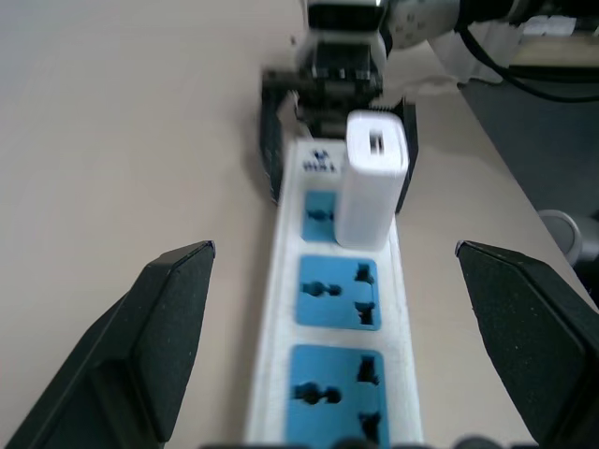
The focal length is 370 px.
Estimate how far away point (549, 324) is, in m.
0.07
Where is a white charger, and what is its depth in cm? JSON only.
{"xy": [377, 159], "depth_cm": 13.7}
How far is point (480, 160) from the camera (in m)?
0.27
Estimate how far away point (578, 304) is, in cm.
6.7
